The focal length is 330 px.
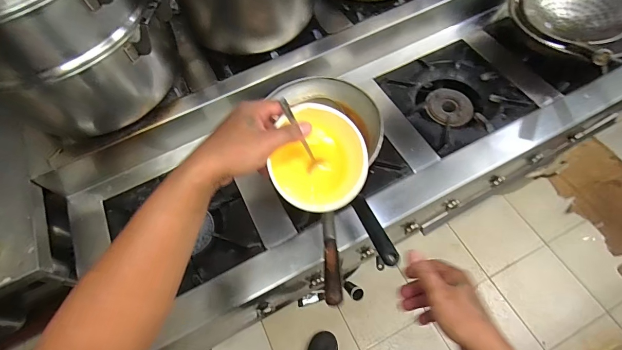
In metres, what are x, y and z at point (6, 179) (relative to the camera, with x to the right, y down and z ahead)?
(-0.700, 0.011, 0.750)

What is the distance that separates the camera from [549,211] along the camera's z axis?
141.8cm

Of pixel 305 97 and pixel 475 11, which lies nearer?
pixel 305 97

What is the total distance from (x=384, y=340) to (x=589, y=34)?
46.51 inches

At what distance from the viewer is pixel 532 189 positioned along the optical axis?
143.1cm

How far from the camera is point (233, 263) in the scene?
2.289 feet

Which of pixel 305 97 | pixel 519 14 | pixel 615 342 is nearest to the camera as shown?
pixel 305 97

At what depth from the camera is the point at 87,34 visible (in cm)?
61.8

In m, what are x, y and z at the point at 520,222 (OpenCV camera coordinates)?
(0.904, 0.205, 1.404)

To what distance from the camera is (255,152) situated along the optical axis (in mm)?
318

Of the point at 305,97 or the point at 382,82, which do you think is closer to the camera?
the point at 305,97

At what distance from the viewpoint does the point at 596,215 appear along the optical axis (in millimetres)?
1370

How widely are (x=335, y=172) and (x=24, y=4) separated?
518 millimetres

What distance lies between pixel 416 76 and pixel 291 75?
341mm

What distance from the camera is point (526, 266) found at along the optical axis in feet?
4.350

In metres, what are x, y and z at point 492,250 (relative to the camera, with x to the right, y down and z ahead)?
(0.767, 0.320, 1.378)

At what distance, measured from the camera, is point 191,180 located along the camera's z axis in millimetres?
309

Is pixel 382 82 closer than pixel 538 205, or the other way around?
pixel 382 82

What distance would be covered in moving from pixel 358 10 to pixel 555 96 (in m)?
0.558

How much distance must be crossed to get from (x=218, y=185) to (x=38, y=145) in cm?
70.6

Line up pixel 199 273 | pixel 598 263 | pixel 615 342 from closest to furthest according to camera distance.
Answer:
pixel 199 273 < pixel 615 342 < pixel 598 263

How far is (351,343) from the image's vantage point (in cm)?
126.9

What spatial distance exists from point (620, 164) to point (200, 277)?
6.129 ft
